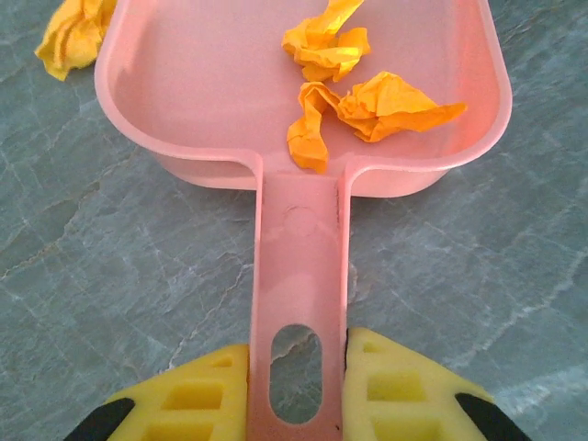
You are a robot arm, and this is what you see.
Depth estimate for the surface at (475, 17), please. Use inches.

5.3 inches

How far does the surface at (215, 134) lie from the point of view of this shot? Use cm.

14.4 centimetres

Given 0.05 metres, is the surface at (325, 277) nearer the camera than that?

no

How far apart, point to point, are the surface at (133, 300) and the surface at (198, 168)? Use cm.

7.4 centimetres

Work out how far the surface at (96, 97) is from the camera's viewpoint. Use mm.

174 millimetres

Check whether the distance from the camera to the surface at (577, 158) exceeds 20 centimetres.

no

